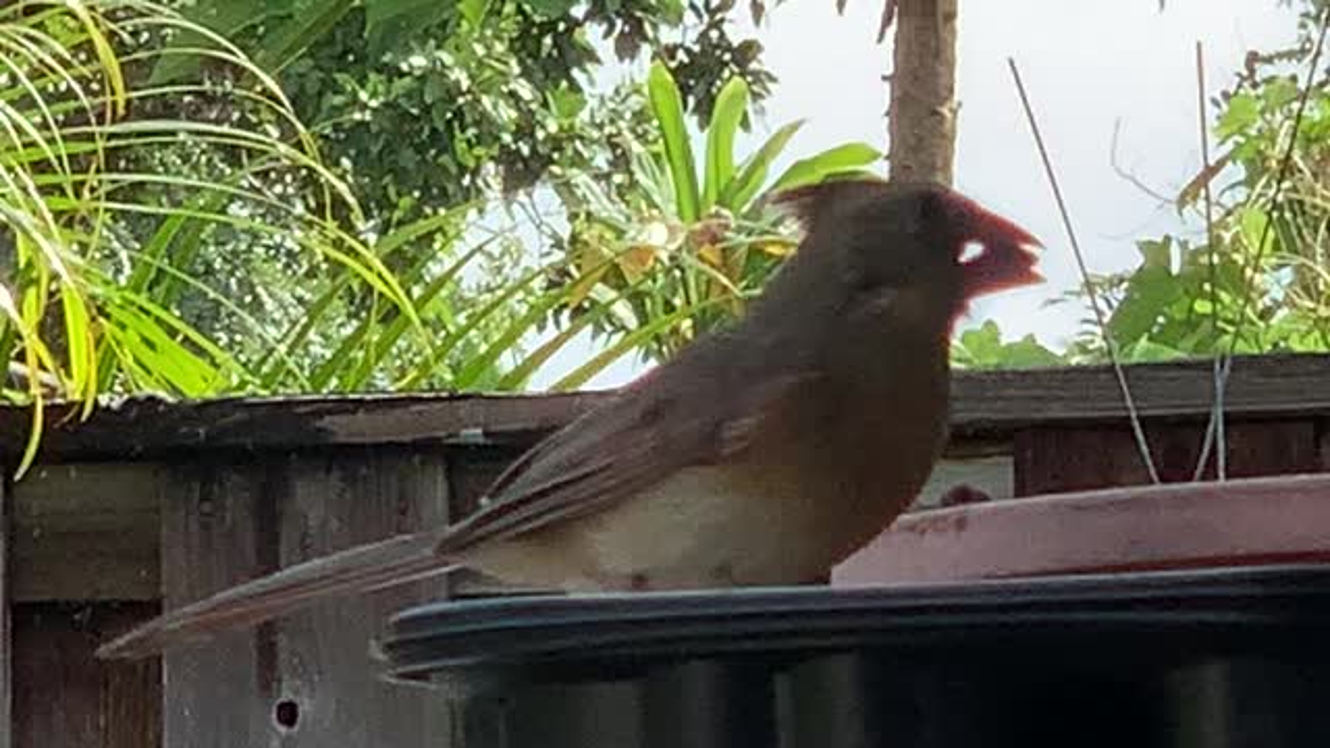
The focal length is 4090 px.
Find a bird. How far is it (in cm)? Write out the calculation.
Location: (713, 435)
Endpoints: (98, 651), (1038, 244)
Size in the image = sqrt((1038 - 98)^2 + (651 - 244)^2) = 1024 px
Physical size: about 21.5 cm
Distance from the camera = focal length * physical size / size in the image = 4090 * 21.5 / 1024 = 85.9 cm
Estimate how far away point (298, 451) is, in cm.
113.4
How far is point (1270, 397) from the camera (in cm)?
111.1
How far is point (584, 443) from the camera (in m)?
0.885
